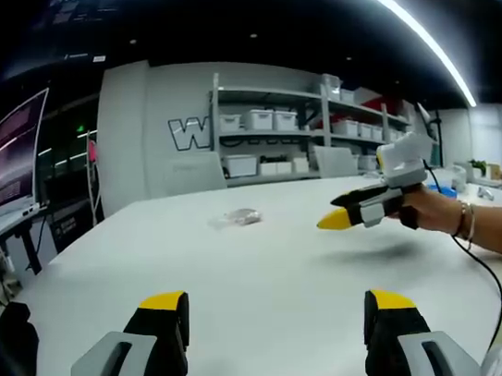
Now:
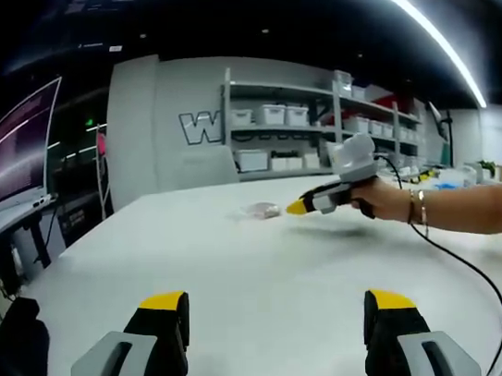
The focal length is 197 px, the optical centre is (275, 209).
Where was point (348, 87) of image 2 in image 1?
[336, 90]
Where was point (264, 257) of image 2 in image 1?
[241, 263]
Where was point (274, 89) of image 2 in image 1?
[262, 94]
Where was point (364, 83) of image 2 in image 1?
[353, 86]
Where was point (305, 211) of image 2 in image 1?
moved
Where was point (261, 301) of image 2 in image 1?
[232, 308]
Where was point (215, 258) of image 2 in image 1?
[194, 265]
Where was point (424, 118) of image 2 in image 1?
[414, 120]
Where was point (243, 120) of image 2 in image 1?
[232, 125]
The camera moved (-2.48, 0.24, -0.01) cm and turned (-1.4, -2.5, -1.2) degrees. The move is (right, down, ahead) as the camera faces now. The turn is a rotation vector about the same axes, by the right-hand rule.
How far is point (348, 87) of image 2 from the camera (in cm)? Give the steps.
Same point in image 1: (336, 90)
Lens distortion: too large to triangulate
Depth by eye ≈ 245.4 cm
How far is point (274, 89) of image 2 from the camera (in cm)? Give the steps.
Same point in image 1: (262, 94)
Lens distortion: too large to triangulate
Depth by eye ≈ 218.7 cm
